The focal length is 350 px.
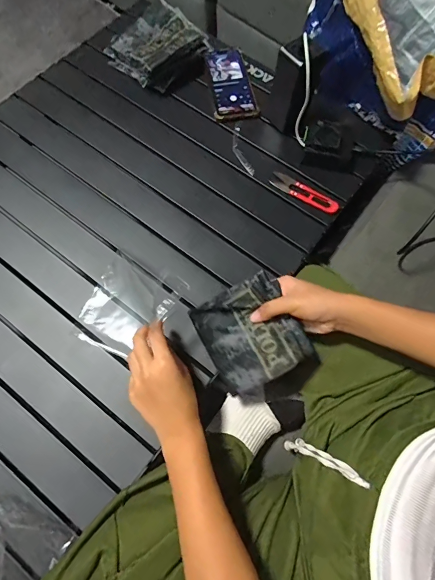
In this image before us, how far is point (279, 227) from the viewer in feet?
1.814

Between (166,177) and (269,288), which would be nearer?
(269,288)

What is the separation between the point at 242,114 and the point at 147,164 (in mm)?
192

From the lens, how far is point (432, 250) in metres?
0.595

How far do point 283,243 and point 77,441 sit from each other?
395 millimetres

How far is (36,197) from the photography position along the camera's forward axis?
560 mm

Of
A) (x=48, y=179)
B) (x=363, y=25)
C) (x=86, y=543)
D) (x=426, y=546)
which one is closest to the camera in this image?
(x=426, y=546)

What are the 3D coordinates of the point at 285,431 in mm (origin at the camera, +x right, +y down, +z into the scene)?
(103, 213, 527)

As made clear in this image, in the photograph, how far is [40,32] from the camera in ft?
4.255

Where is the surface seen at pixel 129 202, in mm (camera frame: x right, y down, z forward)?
(-143, -142, 565)

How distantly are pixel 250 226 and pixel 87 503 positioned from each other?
426 mm

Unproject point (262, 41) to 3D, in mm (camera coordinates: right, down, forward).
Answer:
(130, -721, 1015)

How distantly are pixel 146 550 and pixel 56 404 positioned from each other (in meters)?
0.202

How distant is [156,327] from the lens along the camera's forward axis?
408mm

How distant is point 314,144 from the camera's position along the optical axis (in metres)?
0.561

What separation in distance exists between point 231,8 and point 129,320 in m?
0.994

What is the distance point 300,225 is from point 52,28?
1.373m

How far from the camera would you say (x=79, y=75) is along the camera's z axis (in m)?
0.653

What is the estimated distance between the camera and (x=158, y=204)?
562mm

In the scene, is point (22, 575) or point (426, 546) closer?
point (426, 546)

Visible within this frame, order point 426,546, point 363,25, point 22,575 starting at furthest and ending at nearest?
point 363,25
point 22,575
point 426,546

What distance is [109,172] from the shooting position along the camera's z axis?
1.897 ft
